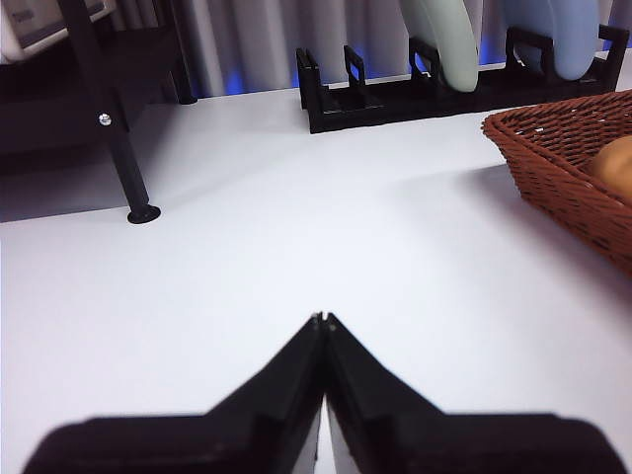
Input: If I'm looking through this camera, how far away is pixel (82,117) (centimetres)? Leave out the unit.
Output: 34.6
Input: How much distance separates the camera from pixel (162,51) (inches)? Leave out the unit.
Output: 21.4
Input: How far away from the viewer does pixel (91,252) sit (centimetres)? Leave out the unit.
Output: 36.9
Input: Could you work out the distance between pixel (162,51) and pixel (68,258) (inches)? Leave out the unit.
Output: 11.8
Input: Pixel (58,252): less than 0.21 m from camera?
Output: No.
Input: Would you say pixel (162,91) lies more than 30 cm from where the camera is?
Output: Yes.
